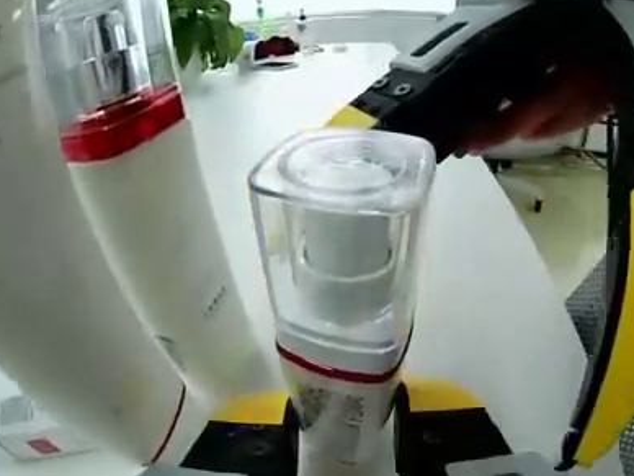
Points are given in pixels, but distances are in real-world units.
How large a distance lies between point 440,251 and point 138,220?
7.36 inches

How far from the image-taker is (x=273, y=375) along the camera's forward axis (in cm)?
15.9

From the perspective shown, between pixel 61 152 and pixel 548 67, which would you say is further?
pixel 548 67

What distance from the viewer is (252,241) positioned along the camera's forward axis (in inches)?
9.80

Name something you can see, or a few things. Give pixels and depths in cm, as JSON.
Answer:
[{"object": "small pump bottle", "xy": [335, 282], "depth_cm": 5.4}]

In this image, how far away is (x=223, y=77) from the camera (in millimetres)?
928

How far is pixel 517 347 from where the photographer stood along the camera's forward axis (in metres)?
0.152

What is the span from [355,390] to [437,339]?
0.112 metres

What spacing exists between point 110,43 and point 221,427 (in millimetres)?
110

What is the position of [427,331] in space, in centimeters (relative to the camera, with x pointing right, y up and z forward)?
(5.7, -4.9, 17.1)

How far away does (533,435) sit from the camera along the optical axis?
0.112 metres

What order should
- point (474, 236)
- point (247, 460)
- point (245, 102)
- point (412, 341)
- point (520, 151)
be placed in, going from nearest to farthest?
point (247, 460) < point (412, 341) < point (474, 236) < point (245, 102) < point (520, 151)

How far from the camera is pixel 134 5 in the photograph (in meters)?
0.075

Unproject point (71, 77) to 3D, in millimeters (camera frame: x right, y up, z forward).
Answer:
(-69, 42, 69)

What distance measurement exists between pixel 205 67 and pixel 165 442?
3.161 feet

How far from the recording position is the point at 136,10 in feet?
0.250

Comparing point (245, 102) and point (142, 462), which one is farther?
point (245, 102)

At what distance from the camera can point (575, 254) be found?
1254 mm
